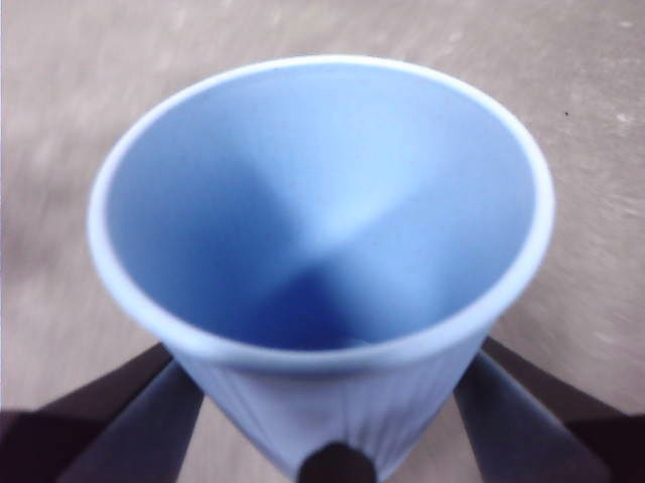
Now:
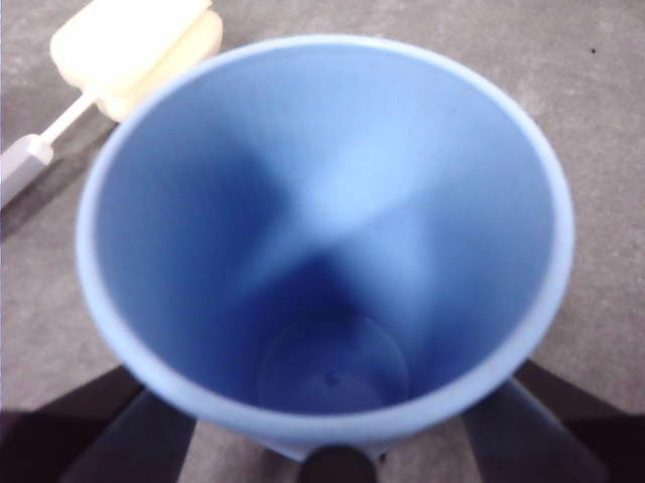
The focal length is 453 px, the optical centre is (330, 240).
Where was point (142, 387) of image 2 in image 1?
on the gripper
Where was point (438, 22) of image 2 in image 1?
hidden
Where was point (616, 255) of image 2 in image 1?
[580, 249]
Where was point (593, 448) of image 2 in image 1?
on the gripper
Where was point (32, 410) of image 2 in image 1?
on the gripper
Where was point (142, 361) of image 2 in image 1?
on the gripper
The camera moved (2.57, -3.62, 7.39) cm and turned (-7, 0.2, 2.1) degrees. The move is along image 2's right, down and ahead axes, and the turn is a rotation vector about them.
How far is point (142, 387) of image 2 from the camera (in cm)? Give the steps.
Same point in image 1: it moves with the camera, so can't triangulate
Estimated depth ≈ 9.7 cm
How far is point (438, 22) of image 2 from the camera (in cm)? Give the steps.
Same point in image 1: hidden, so can't triangulate
Estimated depth ≈ 25.3 cm
